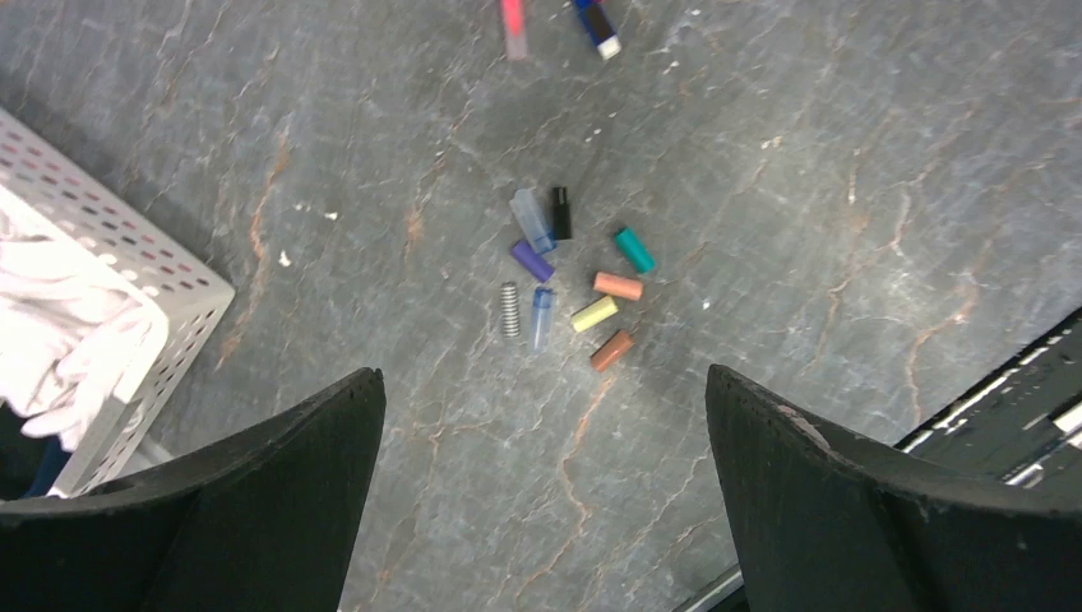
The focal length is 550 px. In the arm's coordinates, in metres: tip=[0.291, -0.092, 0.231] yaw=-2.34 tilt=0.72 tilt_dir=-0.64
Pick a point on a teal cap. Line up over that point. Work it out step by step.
Teal cap: pixel (629, 242)
Spot straight below the gripper: (582, 278)
Gap right in the image ≈ 0.031 m
Gap up in the image ≈ 0.024 m
Image right, in the arm's axes = (cos(yaw), sin(yaw)) = (cos(-2.34), sin(-2.34)) = (-0.696, -0.718)
Image up, in the arm's axes = (-sin(yaw), cos(yaw)) = (0.718, -0.696)
Move = gap right × image right + gap up × image up = 0.031 × (-0.696, -0.718) + 0.024 × (0.718, -0.696) = (-0.004, -0.039) m
Target = tip + move = (0.291, -0.092) + (-0.004, -0.039) = (0.287, -0.131) m
Length of the move = √((-0.004)² + (-0.039)²) = 0.039 m
Lined up already (within 0.02 m)? 0.039 ≥ 0.02, so no
